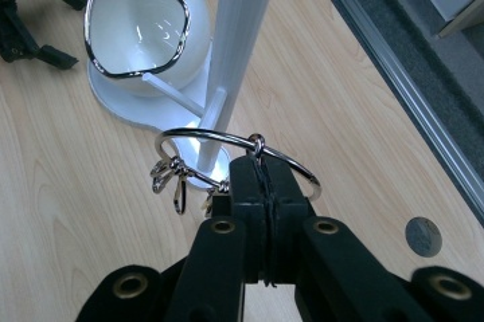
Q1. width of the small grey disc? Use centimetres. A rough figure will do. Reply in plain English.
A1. Close to 5 centimeters.

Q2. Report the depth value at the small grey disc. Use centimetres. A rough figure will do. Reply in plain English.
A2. The camera is 37 centimeters from the small grey disc.

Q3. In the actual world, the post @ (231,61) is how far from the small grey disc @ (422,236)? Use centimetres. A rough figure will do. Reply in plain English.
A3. The distance is about 36 centimeters.

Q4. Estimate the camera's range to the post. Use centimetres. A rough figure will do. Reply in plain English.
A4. The depth is 14 centimeters.

